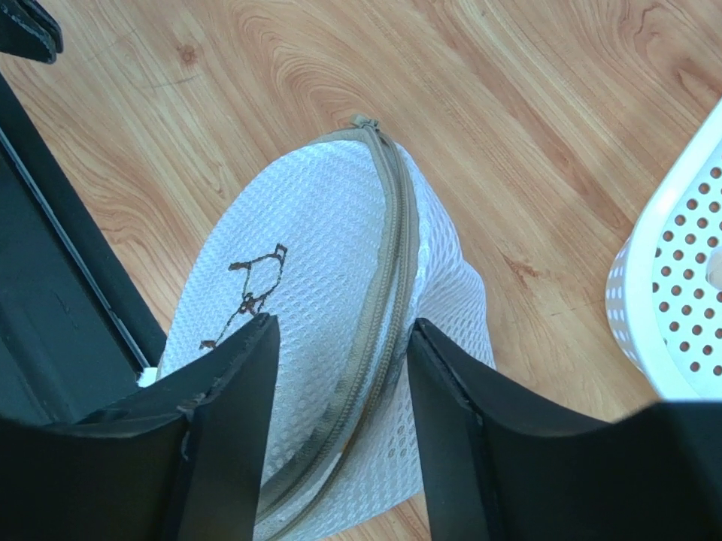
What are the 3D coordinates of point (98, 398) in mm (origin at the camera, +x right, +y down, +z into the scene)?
(-167, 81, 300)

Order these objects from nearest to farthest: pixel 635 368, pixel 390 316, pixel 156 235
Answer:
pixel 390 316
pixel 635 368
pixel 156 235

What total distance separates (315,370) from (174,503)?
4.35 inches

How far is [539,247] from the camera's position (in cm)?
29.7

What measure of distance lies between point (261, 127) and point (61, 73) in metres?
0.15

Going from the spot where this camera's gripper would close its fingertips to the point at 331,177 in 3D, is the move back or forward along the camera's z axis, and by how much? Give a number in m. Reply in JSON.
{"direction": "forward", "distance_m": 0.048}

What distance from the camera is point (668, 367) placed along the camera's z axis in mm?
201

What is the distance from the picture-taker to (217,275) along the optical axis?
0.743 ft

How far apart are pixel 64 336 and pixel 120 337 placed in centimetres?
3.8

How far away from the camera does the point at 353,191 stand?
18.5cm

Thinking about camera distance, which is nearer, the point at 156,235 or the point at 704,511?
the point at 704,511

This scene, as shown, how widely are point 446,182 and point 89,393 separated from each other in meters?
0.26

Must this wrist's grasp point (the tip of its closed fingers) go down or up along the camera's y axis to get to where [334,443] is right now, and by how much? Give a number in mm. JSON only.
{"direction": "down", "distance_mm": 34}

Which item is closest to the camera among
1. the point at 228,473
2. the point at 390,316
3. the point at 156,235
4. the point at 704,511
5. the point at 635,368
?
the point at 704,511

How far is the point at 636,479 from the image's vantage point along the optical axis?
0.04 meters

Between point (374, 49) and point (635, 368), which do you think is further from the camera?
point (374, 49)

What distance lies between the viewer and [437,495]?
10.1cm

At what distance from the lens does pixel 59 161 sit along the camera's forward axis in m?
0.32

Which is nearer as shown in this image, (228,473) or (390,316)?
(228,473)

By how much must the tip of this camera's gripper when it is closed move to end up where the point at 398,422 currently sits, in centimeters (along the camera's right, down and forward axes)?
(1.9, 3.2, 0.6)

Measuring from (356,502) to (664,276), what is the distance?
23.0cm

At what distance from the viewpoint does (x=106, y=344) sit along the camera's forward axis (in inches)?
12.00

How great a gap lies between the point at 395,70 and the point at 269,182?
14.8 cm

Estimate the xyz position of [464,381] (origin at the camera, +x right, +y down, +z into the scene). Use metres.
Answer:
(0.019, 0.021, 0.092)

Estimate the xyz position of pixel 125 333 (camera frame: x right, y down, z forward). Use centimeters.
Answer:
(-15.2, 4.1, 30.7)

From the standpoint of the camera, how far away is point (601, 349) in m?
0.29

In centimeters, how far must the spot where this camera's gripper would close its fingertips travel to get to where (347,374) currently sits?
1.6
